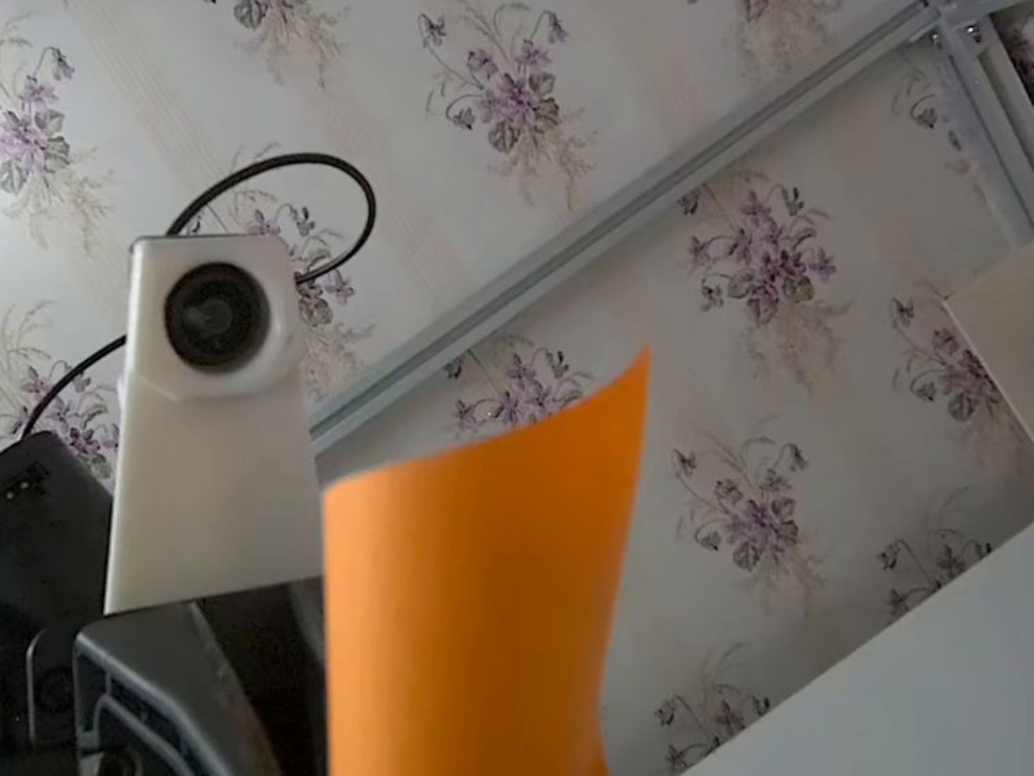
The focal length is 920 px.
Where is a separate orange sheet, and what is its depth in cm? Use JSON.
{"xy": [477, 542], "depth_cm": 7.8}
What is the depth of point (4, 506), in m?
0.253
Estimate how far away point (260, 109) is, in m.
0.714
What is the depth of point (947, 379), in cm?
78.8
